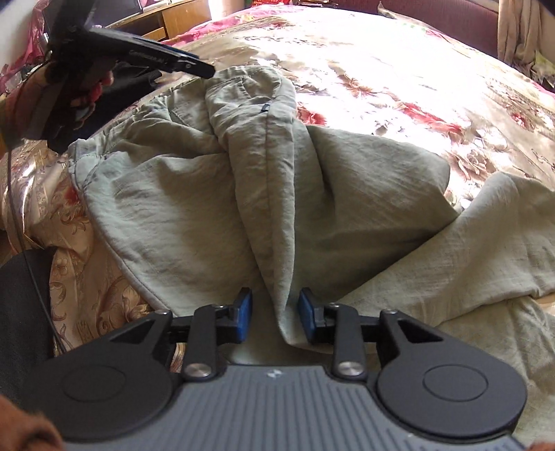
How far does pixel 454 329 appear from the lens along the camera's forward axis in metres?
0.12

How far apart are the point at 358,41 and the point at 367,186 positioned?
587 mm

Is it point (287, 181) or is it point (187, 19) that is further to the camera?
point (187, 19)

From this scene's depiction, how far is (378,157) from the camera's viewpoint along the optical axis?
0.14m

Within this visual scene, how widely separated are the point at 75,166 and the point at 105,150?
5.2 cm

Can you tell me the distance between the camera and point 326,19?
0.68 m

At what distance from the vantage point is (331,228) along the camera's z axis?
142mm

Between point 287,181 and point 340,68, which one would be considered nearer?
point 287,181

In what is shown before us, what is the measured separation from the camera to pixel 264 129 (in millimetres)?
159

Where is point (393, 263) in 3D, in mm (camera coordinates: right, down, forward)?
(69, 17, 137)

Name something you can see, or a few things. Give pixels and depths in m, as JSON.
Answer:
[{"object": "pants", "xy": [271, 194], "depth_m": 0.144}]

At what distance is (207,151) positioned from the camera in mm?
220

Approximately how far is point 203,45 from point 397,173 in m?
0.59

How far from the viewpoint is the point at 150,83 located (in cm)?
36.3

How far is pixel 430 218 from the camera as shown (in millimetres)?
125

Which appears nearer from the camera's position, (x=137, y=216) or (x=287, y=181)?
(x=287, y=181)

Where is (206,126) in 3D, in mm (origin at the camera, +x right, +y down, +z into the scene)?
(-71, -112, 248)
